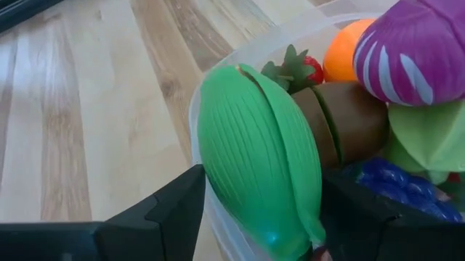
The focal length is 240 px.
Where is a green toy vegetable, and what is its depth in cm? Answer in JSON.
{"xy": [259, 152], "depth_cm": 8.5}
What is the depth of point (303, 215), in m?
0.082
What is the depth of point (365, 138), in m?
0.115
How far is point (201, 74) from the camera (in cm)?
22.8
